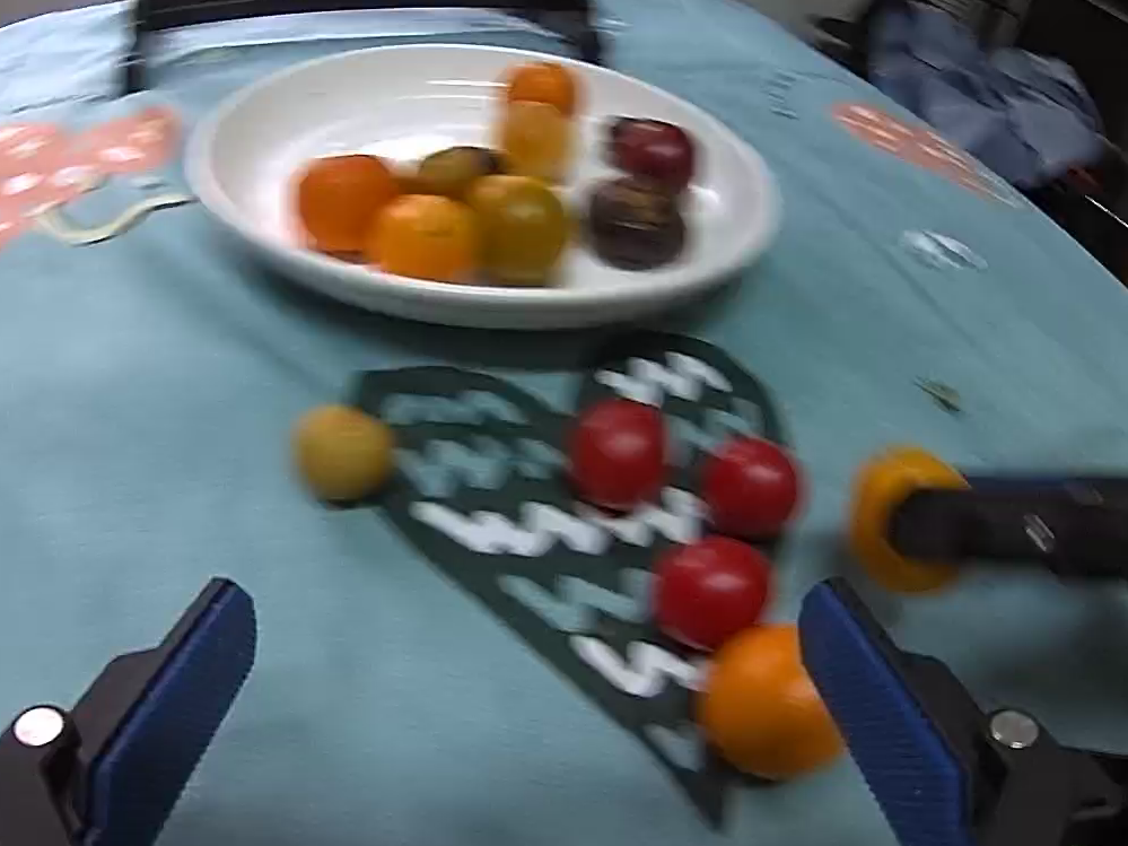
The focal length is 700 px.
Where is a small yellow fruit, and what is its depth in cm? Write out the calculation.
Position in the image: (340, 447)
Edge pixels: (294, 453), (392, 453)
Size in the image = 392 − 294 = 98 px
Real size ≈ 2.7 cm
Depth = focal length × real size ÷ size in the image = 700 × 2.7 ÷ 98 = 19.3 cm
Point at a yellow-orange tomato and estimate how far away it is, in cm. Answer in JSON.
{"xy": [553, 85], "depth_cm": 33.5}
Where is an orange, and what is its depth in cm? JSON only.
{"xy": [766, 717], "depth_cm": 12.8}
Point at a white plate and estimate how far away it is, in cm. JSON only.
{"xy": [402, 105], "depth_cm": 36.1}
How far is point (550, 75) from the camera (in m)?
0.336
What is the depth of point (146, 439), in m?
0.187
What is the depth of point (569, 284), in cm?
25.9
